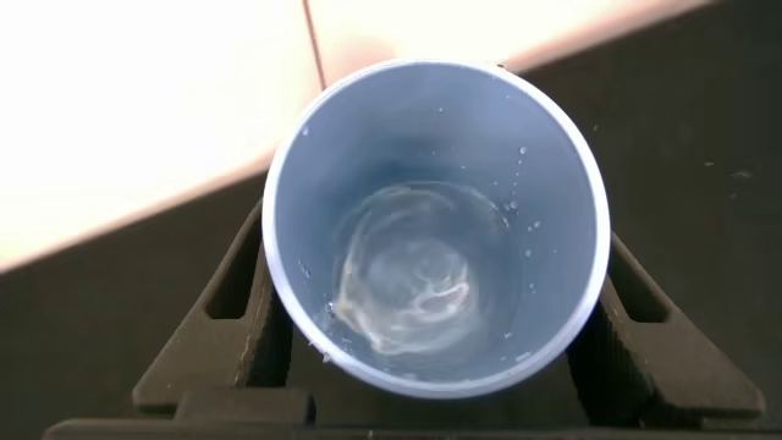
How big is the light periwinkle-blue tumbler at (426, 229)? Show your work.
Physical size ~ 6.8 cm
Endpoints: (263, 229), (609, 229)
Size in pixels = 609 - 263 = 346 px
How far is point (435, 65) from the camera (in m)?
0.09
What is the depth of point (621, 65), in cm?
33.2
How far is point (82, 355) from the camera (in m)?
0.26
